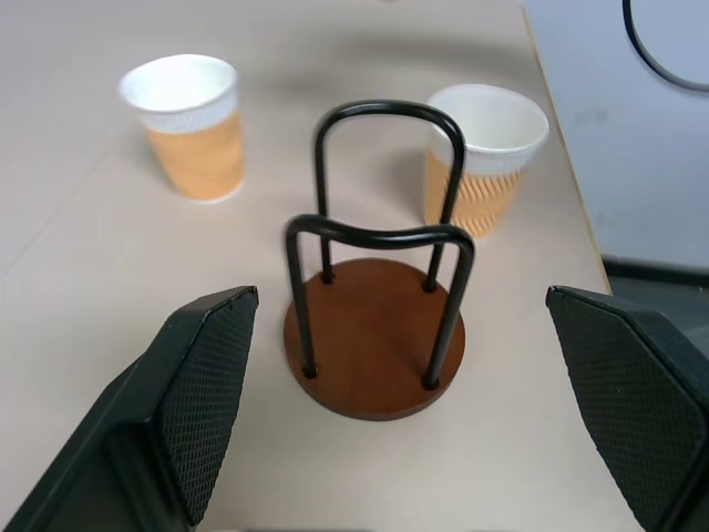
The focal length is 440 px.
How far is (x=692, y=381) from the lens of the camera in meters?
0.061

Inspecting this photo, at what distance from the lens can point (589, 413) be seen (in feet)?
0.281

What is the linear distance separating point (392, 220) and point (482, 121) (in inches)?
3.55

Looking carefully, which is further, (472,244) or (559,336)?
(472,244)

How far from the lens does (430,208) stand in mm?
303

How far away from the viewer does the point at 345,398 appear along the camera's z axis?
0.229m

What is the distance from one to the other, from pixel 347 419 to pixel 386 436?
0.072 ft

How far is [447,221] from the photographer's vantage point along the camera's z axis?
22.7 cm

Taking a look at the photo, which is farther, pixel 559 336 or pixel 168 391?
pixel 559 336

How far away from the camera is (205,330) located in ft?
0.242

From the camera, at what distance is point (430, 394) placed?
0.755 feet

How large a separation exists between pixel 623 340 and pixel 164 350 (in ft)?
0.250

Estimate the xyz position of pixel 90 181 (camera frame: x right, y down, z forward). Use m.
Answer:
(-0.215, -0.071, 0.353)

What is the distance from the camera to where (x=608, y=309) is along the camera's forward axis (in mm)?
80

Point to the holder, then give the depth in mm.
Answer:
(378, 360), 242 mm

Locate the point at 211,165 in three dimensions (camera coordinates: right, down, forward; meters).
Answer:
(-0.103, -0.074, 0.314)

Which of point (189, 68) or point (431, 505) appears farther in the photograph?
point (189, 68)

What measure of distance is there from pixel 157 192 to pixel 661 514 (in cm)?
35.8
